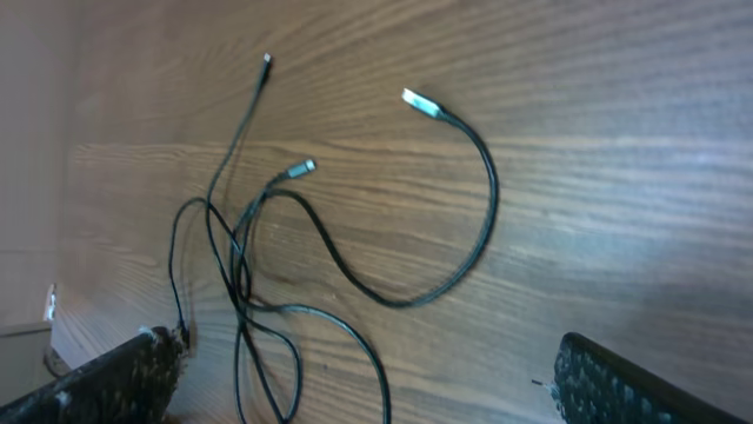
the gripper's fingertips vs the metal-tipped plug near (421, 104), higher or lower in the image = Lower.
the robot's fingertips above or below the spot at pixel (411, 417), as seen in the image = Above.
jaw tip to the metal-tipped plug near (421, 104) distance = 212 millimeters.
